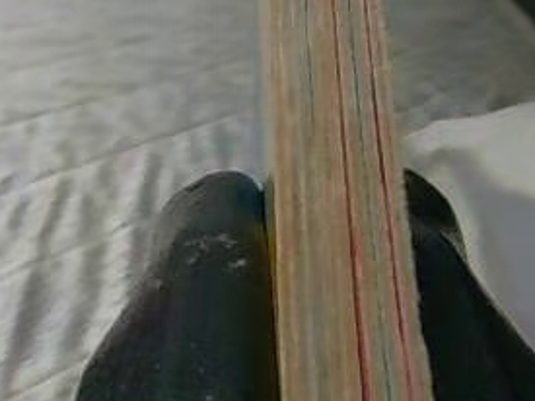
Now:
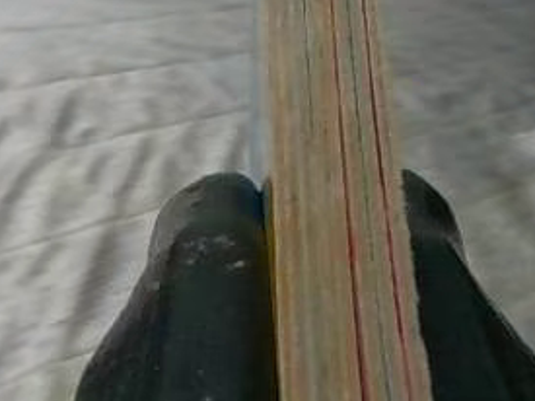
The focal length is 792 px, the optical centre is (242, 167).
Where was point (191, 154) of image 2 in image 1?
[107, 190]
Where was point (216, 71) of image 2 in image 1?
[126, 105]
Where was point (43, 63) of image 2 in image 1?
out of view
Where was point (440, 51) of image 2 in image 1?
hidden
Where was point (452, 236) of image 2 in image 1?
on the gripper
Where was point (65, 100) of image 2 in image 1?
out of view
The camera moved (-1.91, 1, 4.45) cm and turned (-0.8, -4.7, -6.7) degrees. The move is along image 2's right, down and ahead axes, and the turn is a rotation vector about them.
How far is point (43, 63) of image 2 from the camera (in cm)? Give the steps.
Same point in image 1: out of view, so can't triangulate
Depth by eye ≈ 73.0 cm
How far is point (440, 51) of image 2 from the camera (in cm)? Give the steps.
Same point in image 1: hidden, so can't triangulate
Depth by eye ≈ 92.4 cm
